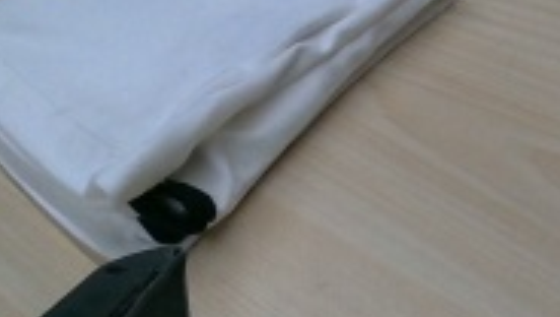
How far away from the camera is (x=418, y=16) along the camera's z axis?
0.902ft

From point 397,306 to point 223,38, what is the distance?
12.7 cm

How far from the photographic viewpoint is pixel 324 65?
0.24m

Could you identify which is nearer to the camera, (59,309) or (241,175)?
(59,309)

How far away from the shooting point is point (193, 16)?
0.917 ft

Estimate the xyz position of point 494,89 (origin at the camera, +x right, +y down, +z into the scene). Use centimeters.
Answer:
(8.0, -2.6, 24.2)

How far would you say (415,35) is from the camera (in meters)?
0.28

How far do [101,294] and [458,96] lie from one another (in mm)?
187

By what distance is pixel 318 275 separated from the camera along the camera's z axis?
0.659ft

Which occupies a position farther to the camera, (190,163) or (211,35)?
(211,35)

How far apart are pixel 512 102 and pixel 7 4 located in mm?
223

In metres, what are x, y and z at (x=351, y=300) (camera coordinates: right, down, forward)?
(0.021, 0.042, 0.192)

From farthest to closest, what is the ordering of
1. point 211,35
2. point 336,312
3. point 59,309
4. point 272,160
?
point 211,35
point 272,160
point 336,312
point 59,309

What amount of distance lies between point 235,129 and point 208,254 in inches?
1.66

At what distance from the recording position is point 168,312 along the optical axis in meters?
0.09

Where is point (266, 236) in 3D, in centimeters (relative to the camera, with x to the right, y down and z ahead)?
(-0.4, 2.5, 21.7)

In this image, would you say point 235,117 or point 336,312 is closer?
point 336,312

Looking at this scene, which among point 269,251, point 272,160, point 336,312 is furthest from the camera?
point 272,160

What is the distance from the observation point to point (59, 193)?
9.22 inches

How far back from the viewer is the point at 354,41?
252mm

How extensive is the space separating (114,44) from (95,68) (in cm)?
1.5

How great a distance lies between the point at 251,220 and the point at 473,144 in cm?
8.1

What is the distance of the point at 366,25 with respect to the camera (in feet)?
0.83
